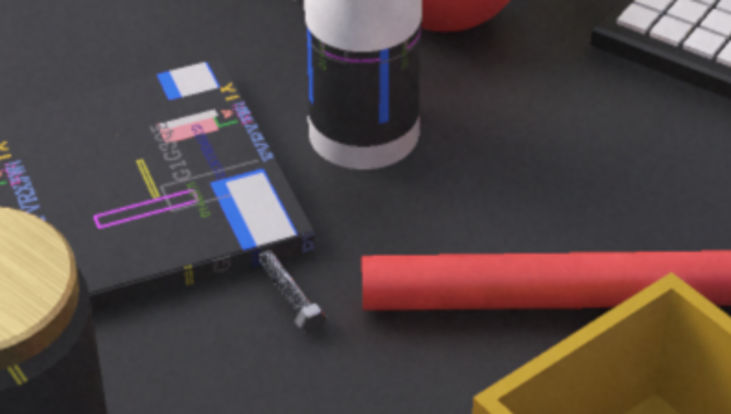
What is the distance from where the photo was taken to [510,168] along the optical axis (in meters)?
0.925

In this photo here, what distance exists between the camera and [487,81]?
0.973m

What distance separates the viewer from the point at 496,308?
848mm

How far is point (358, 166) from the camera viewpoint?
0.924 m

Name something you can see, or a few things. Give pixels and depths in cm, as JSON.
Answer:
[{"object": "bolt", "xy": [293, 295], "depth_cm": 85.0}]

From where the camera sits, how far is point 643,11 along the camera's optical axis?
98.7cm

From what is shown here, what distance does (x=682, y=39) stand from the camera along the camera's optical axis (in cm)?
97.3

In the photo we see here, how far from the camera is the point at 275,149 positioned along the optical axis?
0.935 m

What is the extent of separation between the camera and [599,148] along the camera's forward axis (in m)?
0.935

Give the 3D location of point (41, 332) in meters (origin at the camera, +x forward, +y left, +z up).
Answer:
(0.686, 0.121, -0.047)

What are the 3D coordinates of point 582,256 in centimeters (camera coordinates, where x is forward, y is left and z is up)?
(84.6, -9.8, -2.2)
